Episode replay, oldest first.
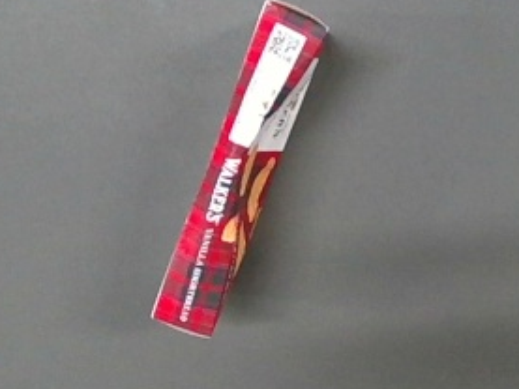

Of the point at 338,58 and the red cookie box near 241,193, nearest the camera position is the red cookie box near 241,193.
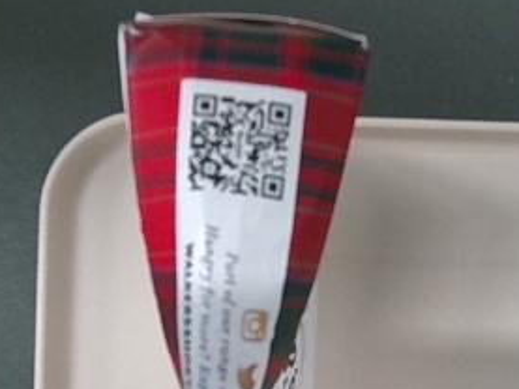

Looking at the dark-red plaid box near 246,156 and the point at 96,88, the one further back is the point at 96,88.
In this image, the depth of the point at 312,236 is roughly 11.5 centimeters.
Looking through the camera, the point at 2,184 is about 25.8 centimeters away.
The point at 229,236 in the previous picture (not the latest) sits 44.4 centimeters from the camera.
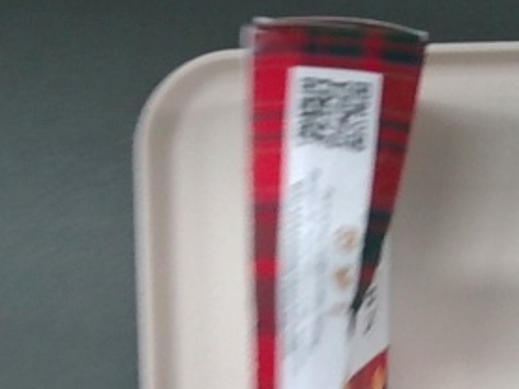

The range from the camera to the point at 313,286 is 15.5 centimeters.
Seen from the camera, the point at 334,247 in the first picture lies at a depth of 55.0 centimeters.
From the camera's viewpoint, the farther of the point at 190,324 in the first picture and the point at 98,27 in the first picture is the point at 98,27 in the first picture.
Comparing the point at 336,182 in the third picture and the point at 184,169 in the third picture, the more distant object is the point at 184,169 in the third picture.
